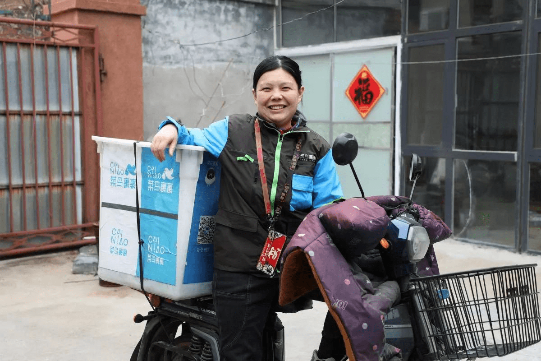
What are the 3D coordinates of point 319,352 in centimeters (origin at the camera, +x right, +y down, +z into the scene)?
(19, 67, 229)

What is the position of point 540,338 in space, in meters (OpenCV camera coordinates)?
(0.95, 0.55, 2.07)

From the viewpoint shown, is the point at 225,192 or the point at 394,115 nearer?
the point at 225,192

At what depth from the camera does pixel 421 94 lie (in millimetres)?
7309

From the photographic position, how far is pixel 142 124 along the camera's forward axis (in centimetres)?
684

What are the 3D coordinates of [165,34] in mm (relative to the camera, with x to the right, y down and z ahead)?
(-1444, -1994, 8109)

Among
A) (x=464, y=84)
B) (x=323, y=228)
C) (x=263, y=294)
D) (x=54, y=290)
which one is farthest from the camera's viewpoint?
(x=464, y=84)

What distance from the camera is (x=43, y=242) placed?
636cm

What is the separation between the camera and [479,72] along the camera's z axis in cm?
667

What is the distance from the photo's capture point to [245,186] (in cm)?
237

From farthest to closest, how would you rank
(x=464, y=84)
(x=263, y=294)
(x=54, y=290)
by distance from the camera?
(x=464, y=84) > (x=54, y=290) > (x=263, y=294)

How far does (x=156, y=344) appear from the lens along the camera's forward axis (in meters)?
2.80

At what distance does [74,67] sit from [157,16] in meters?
1.99

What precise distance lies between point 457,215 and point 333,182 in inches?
191

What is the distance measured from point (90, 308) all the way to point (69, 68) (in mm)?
2779

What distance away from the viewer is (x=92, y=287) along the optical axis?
5.46 metres

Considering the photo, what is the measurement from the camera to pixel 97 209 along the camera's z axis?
21.6 feet

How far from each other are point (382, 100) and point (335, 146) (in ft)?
19.5

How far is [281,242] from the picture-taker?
232 cm

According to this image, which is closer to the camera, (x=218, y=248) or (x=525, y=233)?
(x=218, y=248)

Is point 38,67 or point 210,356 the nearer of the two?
point 210,356

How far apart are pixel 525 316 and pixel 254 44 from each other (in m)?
7.58

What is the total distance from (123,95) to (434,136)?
3721mm
